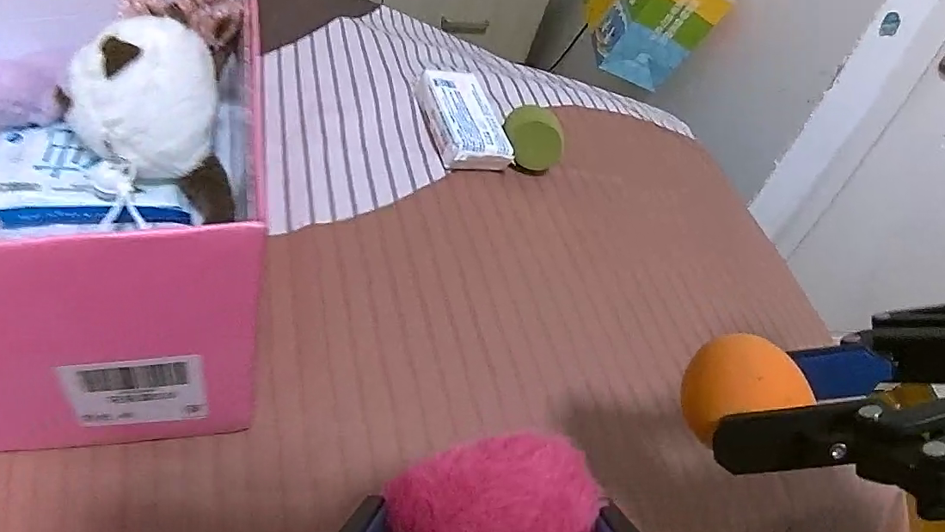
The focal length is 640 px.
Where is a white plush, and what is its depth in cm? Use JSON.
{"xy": [145, 94], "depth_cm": 24.0}
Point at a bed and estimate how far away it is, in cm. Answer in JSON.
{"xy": [493, 313], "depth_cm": 32.5}
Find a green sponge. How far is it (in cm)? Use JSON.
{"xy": [534, 139], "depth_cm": 39.1}
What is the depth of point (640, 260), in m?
0.393
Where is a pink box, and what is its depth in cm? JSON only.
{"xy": [46, 339], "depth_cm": 16.0}
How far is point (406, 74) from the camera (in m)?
0.430
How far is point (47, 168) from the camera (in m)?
0.257
